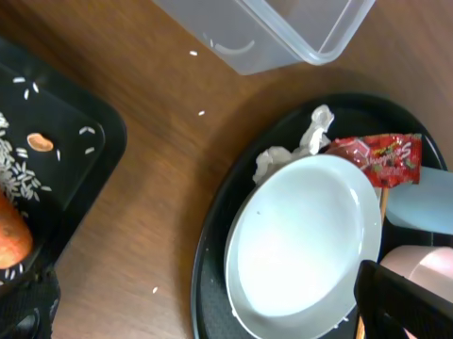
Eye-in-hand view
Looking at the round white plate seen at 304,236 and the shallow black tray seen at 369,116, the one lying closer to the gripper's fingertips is the round white plate.
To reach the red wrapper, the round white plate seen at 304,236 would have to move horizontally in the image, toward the right.
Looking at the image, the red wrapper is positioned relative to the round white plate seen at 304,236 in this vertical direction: up.
